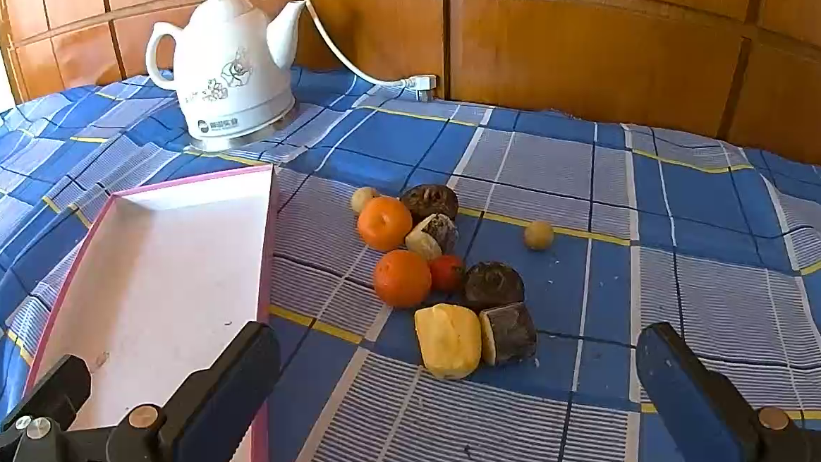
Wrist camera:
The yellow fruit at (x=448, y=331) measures 4 cm across.
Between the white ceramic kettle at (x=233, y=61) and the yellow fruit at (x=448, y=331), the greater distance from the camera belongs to the white ceramic kettle.
